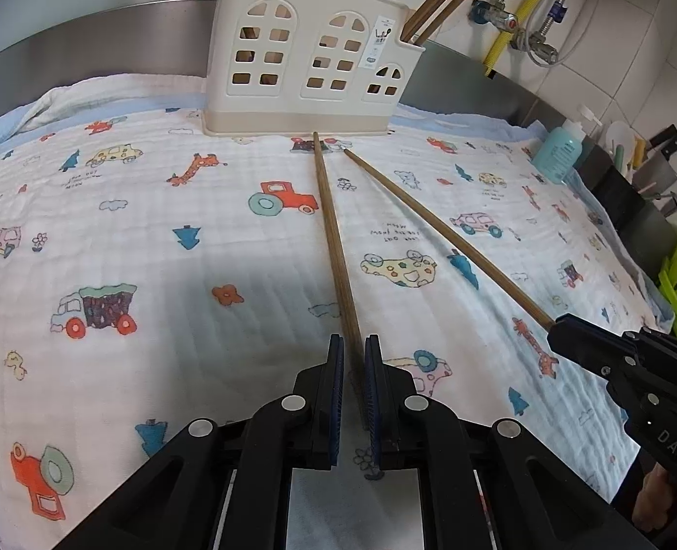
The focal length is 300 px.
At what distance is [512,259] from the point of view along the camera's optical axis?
0.222 meters

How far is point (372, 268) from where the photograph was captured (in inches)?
6.79

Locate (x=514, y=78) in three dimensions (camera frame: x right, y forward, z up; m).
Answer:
(0.345, 0.427, 0.391)

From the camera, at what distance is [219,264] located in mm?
147

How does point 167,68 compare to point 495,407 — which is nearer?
point 495,407

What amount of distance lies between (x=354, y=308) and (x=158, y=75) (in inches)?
12.58

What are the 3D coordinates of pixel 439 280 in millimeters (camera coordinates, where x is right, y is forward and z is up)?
(63, 180, -3)

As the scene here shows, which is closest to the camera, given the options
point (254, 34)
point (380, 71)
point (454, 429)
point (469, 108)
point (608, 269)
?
point (454, 429)

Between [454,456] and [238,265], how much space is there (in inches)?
5.14

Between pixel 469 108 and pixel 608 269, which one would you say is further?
pixel 469 108

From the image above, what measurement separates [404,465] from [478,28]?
55.7cm

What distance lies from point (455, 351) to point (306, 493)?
0.105 m

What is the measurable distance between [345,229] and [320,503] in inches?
5.92

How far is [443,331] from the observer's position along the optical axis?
0.516 feet

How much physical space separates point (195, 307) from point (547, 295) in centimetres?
25.3

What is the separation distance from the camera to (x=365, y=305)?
156 mm

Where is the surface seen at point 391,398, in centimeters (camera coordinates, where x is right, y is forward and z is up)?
(1.6, 8.4, -3.7)

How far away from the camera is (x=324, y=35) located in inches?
6.92

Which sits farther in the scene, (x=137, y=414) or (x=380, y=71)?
(x=380, y=71)

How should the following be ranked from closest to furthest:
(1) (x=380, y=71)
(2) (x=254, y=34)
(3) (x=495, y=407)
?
(3) (x=495, y=407), (2) (x=254, y=34), (1) (x=380, y=71)

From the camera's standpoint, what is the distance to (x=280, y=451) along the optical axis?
0.062 m

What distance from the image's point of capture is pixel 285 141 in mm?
235

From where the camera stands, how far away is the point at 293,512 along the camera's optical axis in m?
0.087
